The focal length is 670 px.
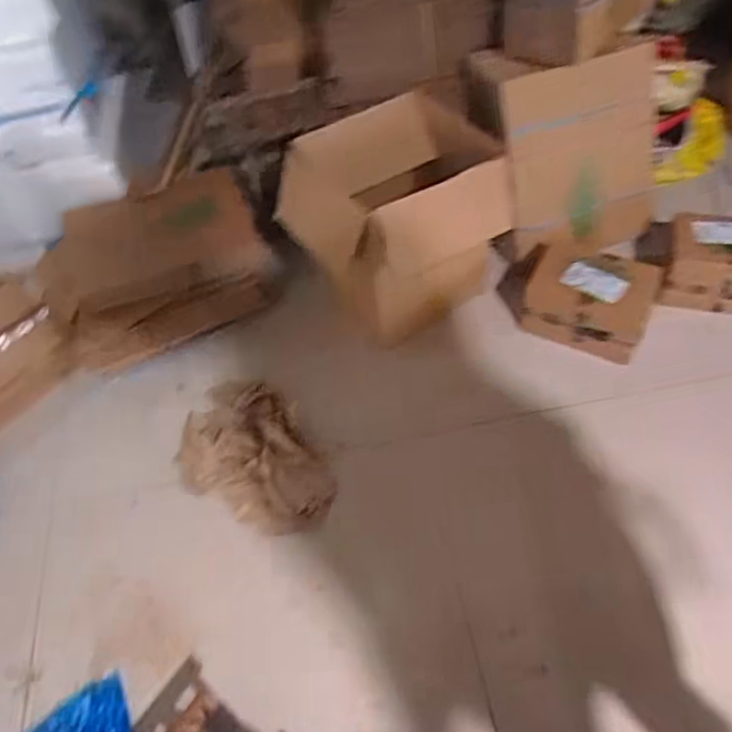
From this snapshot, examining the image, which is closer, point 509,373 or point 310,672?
point 310,672

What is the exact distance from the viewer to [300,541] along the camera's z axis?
132.6 cm

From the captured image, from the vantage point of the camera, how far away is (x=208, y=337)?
1.60m

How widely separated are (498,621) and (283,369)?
70.1cm

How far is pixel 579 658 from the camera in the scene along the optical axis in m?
1.15

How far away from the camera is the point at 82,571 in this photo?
49.58 inches

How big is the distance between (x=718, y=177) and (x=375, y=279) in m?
1.10

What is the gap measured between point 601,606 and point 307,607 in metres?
0.54

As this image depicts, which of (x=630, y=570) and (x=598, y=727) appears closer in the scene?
(x=598, y=727)

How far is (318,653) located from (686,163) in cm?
159.6

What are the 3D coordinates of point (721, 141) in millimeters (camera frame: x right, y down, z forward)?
(1002, -634, 1888)

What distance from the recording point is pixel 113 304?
62.24 inches

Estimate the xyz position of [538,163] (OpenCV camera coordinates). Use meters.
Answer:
(0.429, -0.505, 1.667)

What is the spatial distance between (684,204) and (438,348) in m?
0.85

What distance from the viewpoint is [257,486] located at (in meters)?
1.37

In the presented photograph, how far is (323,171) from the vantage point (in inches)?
60.65

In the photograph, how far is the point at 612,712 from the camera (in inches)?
42.95

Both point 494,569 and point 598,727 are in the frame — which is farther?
point 494,569

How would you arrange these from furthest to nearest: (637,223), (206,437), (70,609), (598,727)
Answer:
(637,223), (206,437), (70,609), (598,727)

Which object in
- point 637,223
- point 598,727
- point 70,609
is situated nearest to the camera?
point 598,727

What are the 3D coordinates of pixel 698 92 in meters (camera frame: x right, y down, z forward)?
(0.929, -0.764, 1.872)

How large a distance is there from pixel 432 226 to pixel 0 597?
1.10 m

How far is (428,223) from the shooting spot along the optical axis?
1392mm
